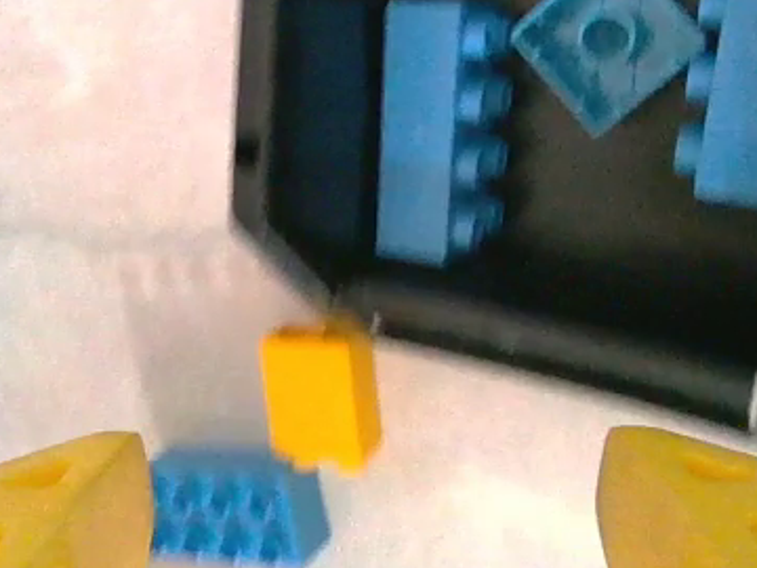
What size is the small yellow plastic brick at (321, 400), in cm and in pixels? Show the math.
Actual span: about 4.1 cm
Edge pixels: (313, 326), (329, 462)
Span in the image = sqrt((329 - 313)^2 + (462 - 326)^2) = 137 px
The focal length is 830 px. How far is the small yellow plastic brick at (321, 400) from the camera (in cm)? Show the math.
Depth = focal length * actual span / span in the image = 830 * 4.1 / 137 = 24.8 cm
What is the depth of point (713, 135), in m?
0.171
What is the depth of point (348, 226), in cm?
20.5
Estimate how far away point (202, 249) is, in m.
0.284
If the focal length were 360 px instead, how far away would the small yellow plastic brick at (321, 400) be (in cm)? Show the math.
Depth = focal length * actual span / span in the image = 360 * 4.1 / 137 = 10.8 cm
